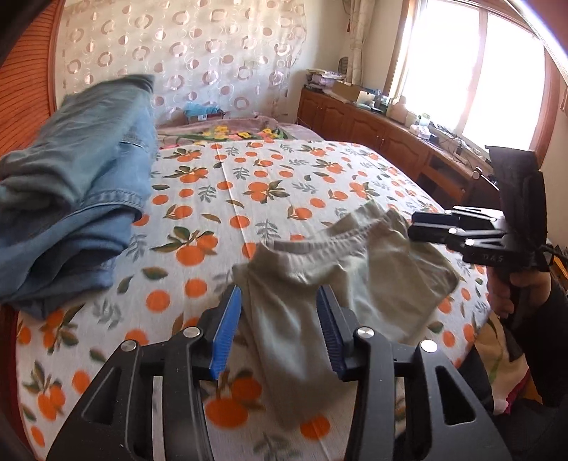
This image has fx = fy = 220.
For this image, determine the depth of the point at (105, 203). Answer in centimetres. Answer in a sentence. From the look of it, the point at (105, 203) is 10.9 cm from the camera.
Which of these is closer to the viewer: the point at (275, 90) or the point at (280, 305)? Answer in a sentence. The point at (275, 90) and the point at (280, 305) differ in depth, and the closer of them is the point at (280, 305).
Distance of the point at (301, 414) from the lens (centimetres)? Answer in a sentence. Measured from the camera, the point at (301, 414) is 11.2 cm away.
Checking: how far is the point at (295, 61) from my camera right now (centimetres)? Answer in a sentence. From the lens, the point at (295, 61) is about 163.8 cm away.
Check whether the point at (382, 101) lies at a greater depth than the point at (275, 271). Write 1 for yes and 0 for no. 1
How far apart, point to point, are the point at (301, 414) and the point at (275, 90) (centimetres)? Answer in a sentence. distance from the point at (301, 414) to the point at (275, 90) is roughly 229.3 cm
